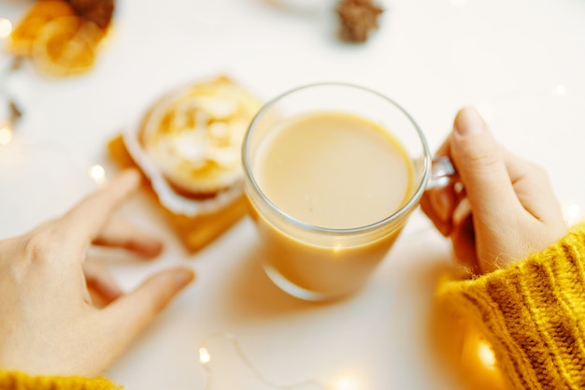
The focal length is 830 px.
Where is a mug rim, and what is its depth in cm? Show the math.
Location: (328, 229)
Endpoints: (242, 145), (425, 182)
Size in the image = √((425 − 242)² + (182 − 145)²) = 187 px
Real size ≈ 7.9 cm
Distance = focal length × real size / size in the image = 830 × 7.9 / 187 = 35.1 cm
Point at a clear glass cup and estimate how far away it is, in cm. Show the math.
Location: (317, 244)
Endpoints: (304, 298), (360, 87)
Size in the image = √((360 − 304)² + (298 − 87)²) = 218 px
Real size ≈ 9.9 cm
Distance = focal length × real size / size in the image = 830 × 9.9 / 218 = 37.7 cm
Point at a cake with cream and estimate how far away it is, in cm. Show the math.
Location: (199, 136)
Endpoints: (171, 186), (230, 79)
Size in the image = √((230 − 171)² + (186 − 79)²) = 122 px
Real size ≈ 6.5 cm
Distance = focal length × real size / size in the image = 830 × 6.5 / 122 = 44.2 cm
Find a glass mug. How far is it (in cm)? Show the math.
Location: (302, 156)
Endpoints: (300, 296), (360, 87)
Size in the image = √((360 − 300)² + (296 − 87)²) = 217 px
Real size ≈ 10.0 cm
Distance = focal length × real size / size in the image = 830 × 10.0 / 217 = 38.2 cm
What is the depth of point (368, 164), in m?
0.379
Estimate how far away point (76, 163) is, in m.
0.443
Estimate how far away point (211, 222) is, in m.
0.416
